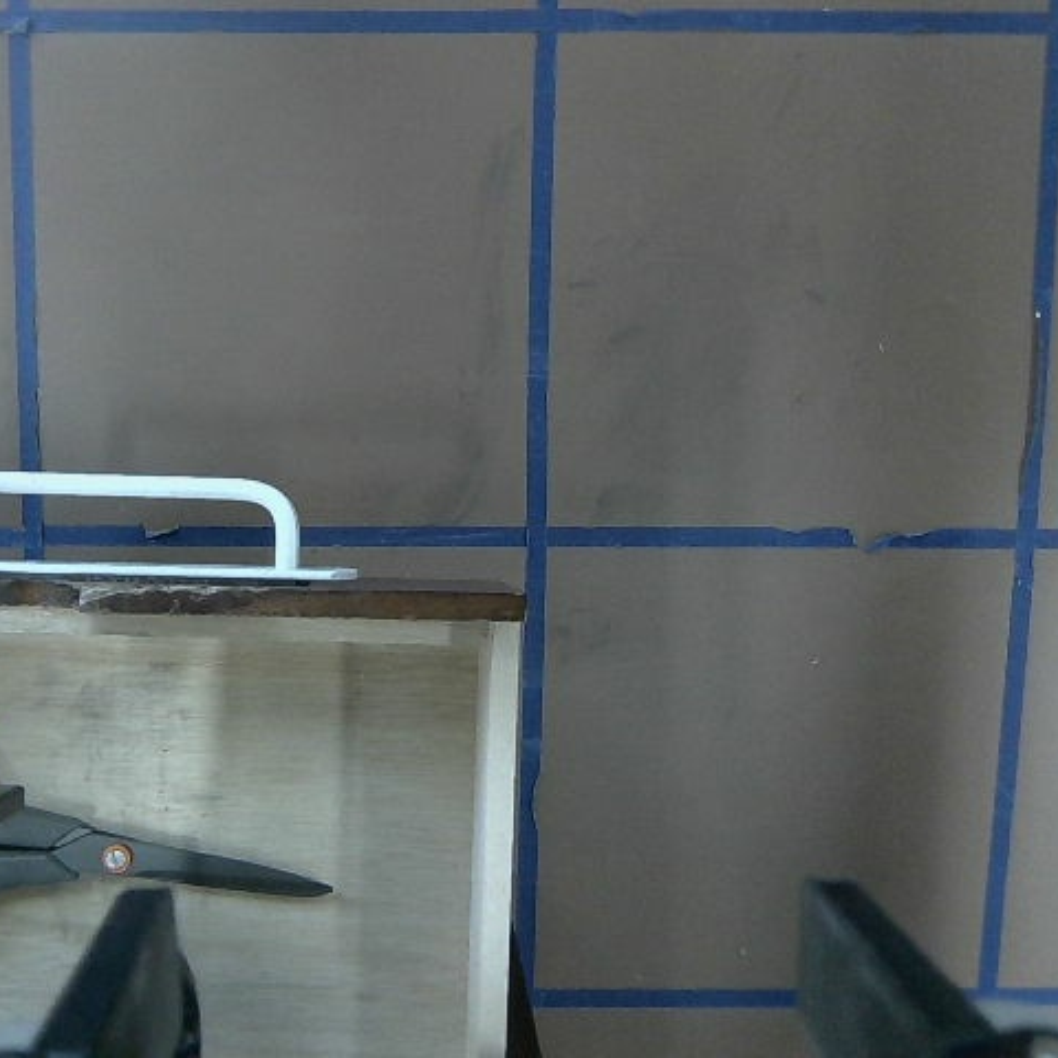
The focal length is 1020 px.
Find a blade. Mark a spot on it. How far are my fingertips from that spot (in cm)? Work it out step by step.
Where the fingertips would meet: pixel (480, 905), depth: about 16.0 cm
Blade: pixel (131, 858), depth: about 37.9 cm
Ahead = object depth - fingertip depth = 37.9 - 16.0 = 21.9 cm
Right of the fingertips: about -11.5 cm
Down from the fingertips: about 6.5 cm
Distance = sqrt(ahead^2 + right^2 + down^2) = sqrt(21.9^2 + (-11.5)^2 + 6.5^2) = 25.6 cm
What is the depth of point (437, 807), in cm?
38.7
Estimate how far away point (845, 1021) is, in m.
0.130
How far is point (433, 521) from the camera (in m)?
0.494
